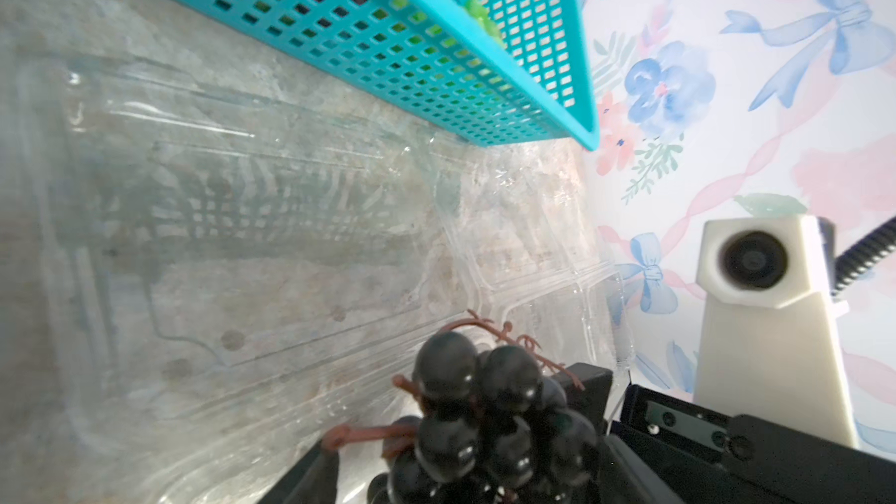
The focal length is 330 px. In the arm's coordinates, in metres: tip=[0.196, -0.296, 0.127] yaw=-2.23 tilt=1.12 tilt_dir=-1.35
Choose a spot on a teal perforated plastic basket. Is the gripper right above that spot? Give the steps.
Teal perforated plastic basket: pixel (363, 17)
Going straight down, the gripper lands at: (285, 419)
Offset right in the image ≈ -0.025 m (measured in the arm's xy plane; from this camera angle, the point appears right of the landing spot)
Offset up in the image ≈ 0.156 m
Image right, in the arm's axes = (cos(yaw), sin(yaw)) = (cos(-2.23), sin(-2.23)) = (-0.612, -0.790)
Image up, in the arm's axes = (-sin(yaw), cos(yaw)) = (0.790, -0.612)
Move = offset right × image right + offset up × image up = -0.025 × (-0.612, -0.790) + 0.156 × (0.790, -0.612) = (0.139, -0.076) m
Goal = tip + move = (0.196, -0.296) + (0.139, -0.076) = (0.335, -0.372) m
Length of the move = √(0.139² + (-0.076)²) = 0.158 m
Lined up (within 0.02 m)? 0.158 ≥ 0.02, so no
